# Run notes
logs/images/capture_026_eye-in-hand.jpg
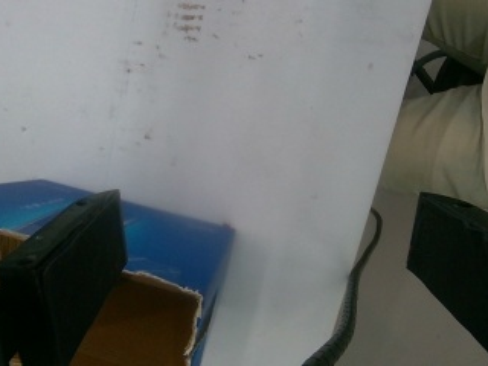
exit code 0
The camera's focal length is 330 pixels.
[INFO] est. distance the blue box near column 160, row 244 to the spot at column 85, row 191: 0.16 m
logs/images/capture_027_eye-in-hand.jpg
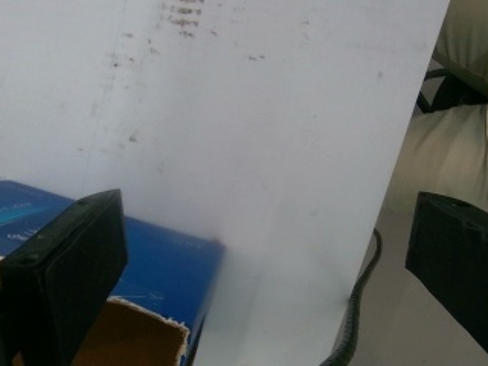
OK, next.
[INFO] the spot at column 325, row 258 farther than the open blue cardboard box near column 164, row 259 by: 0.07 m
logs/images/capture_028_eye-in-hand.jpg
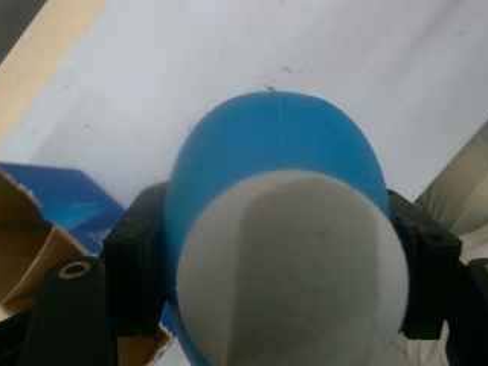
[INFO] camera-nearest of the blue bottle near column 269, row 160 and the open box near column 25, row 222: the blue bottle
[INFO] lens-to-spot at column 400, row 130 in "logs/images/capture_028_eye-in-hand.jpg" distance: 0.44 m
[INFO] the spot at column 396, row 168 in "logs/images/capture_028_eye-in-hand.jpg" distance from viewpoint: 0.44 m
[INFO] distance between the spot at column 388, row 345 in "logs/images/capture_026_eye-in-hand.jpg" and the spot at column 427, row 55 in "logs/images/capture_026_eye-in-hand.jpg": 0.85 m
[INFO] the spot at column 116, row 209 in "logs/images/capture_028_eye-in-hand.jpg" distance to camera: 0.44 m
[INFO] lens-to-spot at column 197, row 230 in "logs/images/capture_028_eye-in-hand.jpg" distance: 0.06 m
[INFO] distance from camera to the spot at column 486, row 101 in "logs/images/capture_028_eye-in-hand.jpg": 0.43 m
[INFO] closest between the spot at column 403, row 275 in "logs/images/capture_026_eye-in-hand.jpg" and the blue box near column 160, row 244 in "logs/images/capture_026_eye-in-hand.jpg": the blue box near column 160, row 244 in "logs/images/capture_026_eye-in-hand.jpg"
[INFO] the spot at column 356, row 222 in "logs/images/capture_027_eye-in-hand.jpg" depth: 0.33 m
